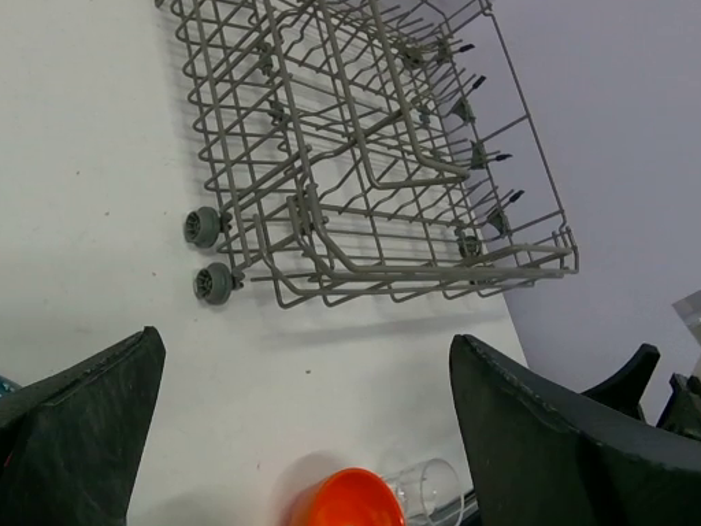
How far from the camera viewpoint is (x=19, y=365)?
33.2cm

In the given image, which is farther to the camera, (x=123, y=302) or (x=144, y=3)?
(x=144, y=3)

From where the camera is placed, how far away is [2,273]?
1.124 ft

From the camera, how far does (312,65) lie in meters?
0.66

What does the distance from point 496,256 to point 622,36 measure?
36.4 centimetres

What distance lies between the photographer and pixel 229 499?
0.40 metres

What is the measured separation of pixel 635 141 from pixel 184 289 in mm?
679

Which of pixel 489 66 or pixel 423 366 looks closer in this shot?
pixel 423 366

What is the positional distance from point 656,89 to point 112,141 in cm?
72.1

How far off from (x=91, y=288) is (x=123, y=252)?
0.04 metres

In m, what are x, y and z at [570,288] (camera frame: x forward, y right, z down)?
(0.856, 0.345, 0.040)

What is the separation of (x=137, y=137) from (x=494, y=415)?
432 mm

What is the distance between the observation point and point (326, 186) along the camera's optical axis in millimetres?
621

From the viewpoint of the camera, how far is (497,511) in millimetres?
110

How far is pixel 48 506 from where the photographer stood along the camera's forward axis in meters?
0.09

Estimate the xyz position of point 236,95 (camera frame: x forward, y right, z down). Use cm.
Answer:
(53.9, -11.5, -16.9)

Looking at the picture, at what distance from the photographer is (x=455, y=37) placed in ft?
3.18

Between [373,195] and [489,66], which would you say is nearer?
[373,195]

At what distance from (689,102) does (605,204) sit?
167mm

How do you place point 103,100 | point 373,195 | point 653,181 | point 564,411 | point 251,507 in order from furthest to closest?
1. point 653,181
2. point 373,195
3. point 103,100
4. point 251,507
5. point 564,411

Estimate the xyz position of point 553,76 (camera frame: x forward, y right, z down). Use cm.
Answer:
(86.0, 31.8, -29.3)

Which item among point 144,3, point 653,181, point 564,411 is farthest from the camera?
point 653,181

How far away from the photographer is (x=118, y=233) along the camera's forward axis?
1.361 ft
